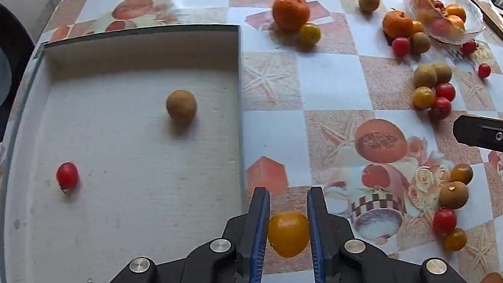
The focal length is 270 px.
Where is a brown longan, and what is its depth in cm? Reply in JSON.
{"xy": [181, 105], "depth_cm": 18.2}
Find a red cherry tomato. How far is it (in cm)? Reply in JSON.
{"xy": [67, 175], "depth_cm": 14.7}
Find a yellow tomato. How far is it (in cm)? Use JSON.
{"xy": [288, 234], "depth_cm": 10.8}
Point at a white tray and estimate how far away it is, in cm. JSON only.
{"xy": [122, 203], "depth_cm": 16.2}
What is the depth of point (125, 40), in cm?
19.7
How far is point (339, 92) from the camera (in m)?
0.237
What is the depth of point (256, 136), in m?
0.207
